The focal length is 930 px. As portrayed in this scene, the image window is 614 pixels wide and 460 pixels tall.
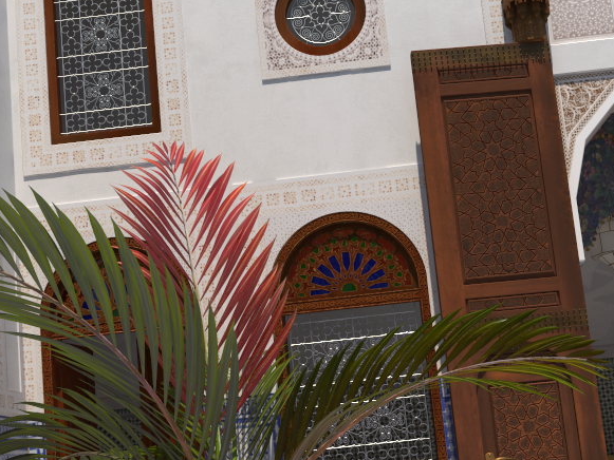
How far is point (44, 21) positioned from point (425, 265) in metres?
1.98

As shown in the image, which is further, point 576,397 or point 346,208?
point 346,208

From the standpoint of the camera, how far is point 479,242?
368 cm

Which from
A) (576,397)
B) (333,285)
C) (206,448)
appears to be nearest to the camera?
(206,448)

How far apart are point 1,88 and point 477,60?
1.99 m

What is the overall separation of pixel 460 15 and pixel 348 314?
8.35 feet

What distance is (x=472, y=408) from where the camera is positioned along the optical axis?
3.50 m

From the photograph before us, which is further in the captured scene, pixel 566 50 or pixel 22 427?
pixel 566 50

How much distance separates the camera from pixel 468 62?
3870 millimetres

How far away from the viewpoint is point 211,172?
129 inches

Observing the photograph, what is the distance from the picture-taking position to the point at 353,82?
13.1ft

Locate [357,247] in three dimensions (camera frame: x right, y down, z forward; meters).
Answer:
(0.21, 0.07, 3.84)

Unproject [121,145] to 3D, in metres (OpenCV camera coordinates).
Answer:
(-0.78, -0.35, 4.03)

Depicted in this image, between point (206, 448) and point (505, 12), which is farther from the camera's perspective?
point (505, 12)

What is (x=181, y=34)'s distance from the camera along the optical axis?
4.13m

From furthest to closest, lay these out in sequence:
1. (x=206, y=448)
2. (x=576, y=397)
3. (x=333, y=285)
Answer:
(x=333, y=285)
(x=576, y=397)
(x=206, y=448)

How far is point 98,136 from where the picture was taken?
13.3 ft

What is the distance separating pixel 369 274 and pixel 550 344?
107cm

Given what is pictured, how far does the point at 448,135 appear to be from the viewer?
379 centimetres

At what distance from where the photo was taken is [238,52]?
4.09 meters

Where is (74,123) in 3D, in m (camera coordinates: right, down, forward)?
(-1.60, -0.72, 6.61)

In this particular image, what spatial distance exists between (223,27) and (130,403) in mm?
1983

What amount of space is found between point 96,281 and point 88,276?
2 centimetres
